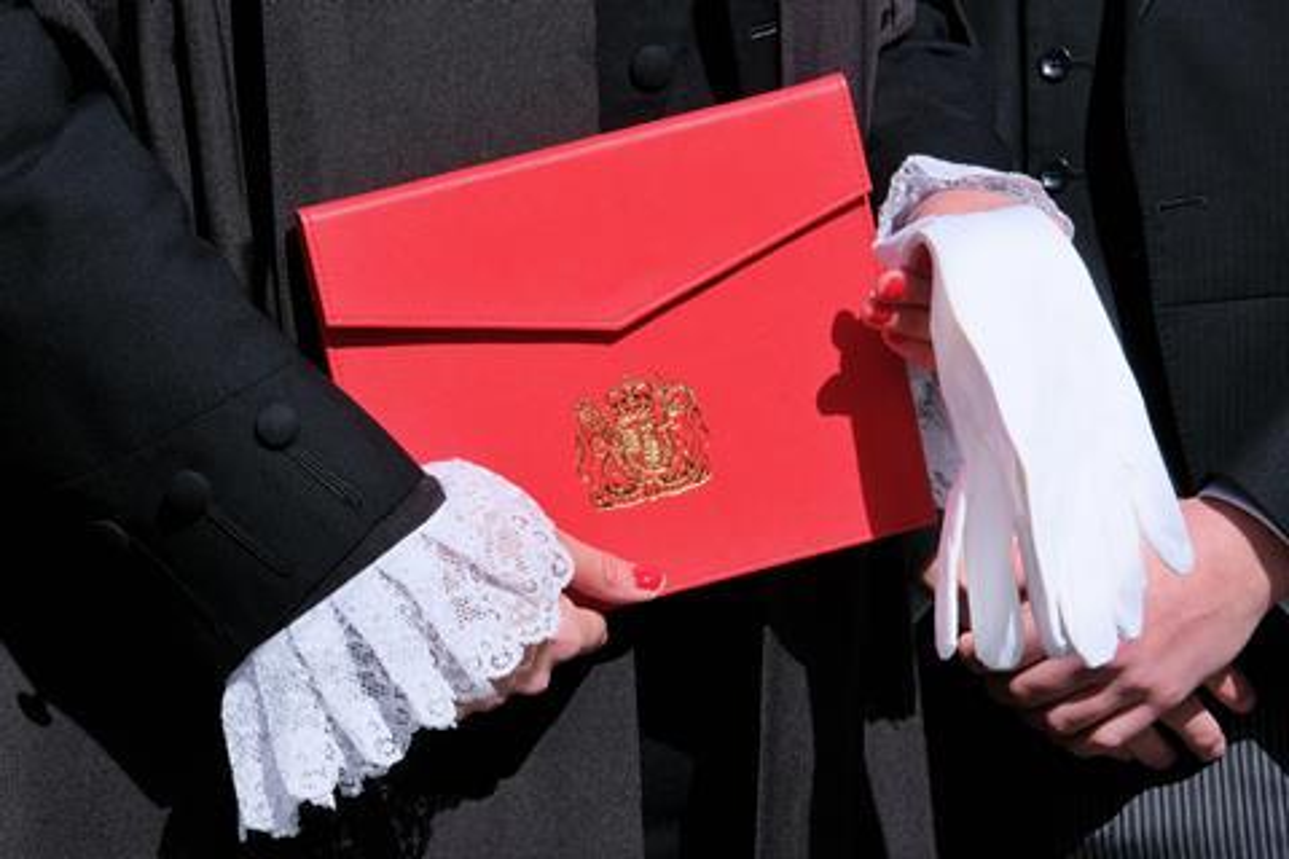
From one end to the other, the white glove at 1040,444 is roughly 0.25m.
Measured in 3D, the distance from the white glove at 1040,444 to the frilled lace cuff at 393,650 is 0.36m.
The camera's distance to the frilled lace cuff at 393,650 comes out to 1.64m.
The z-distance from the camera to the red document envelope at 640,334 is 1.75m.
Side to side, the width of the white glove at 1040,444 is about 0.10m.
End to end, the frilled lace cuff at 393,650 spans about 0.22m.
